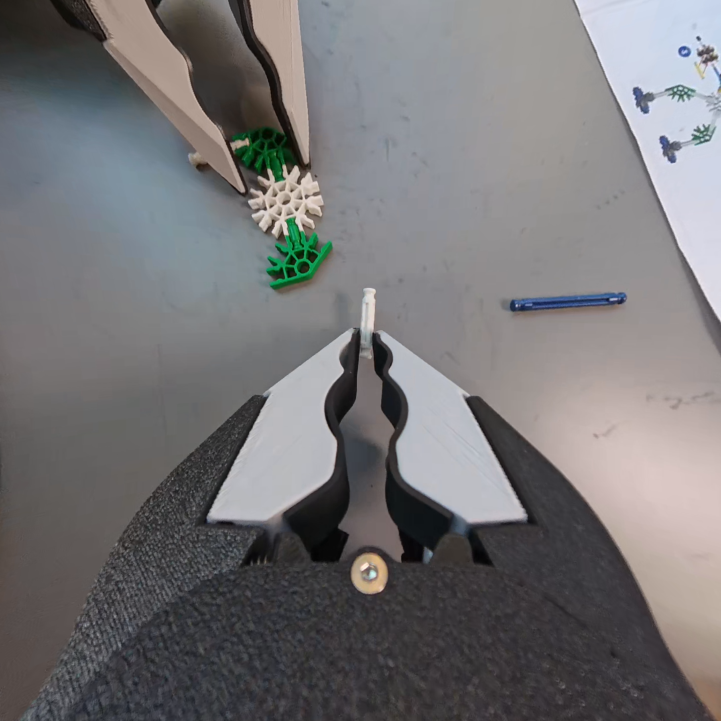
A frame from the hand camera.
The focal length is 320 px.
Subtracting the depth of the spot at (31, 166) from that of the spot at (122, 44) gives -62 millimeters.
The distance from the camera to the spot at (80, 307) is 174 millimeters.
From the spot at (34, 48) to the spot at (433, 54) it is 227 millimeters.
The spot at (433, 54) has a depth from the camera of 182 millimeters.
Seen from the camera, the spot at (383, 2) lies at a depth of 188 millimeters.
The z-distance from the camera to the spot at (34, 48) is 194 millimeters.
